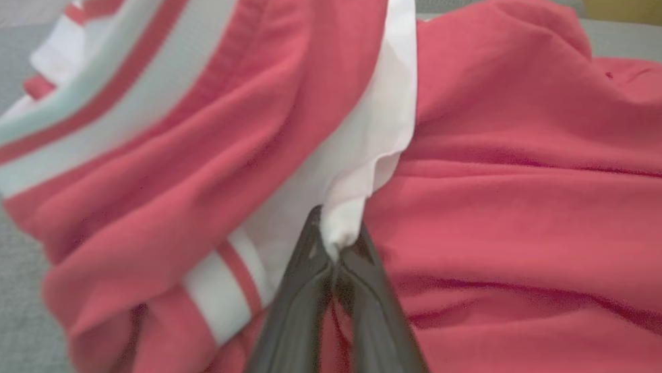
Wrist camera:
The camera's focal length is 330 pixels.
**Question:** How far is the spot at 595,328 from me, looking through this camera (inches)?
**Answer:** 3.1 in

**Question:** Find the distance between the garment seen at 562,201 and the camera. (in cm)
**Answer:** 9.2 cm

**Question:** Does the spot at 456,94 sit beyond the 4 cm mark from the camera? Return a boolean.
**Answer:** true

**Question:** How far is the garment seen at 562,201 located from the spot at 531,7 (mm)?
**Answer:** 70 mm

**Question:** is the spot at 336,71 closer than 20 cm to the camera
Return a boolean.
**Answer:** true

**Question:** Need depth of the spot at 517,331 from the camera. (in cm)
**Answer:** 8.0 cm

